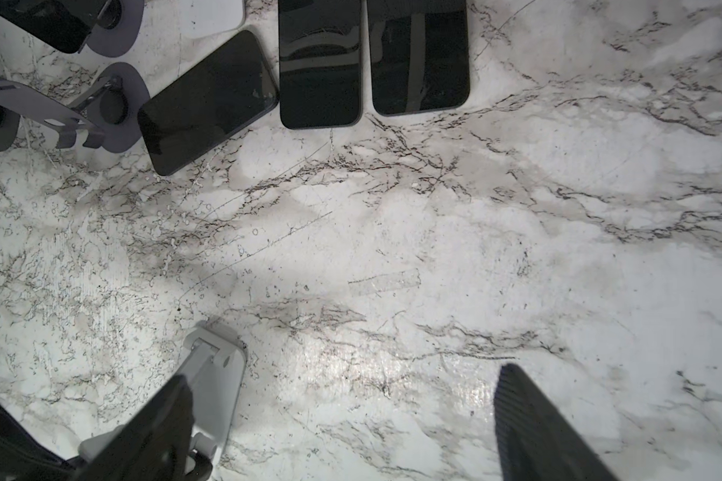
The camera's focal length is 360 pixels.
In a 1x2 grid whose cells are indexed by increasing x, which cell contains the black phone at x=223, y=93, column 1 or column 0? Column 0.
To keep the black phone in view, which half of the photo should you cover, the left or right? Right.
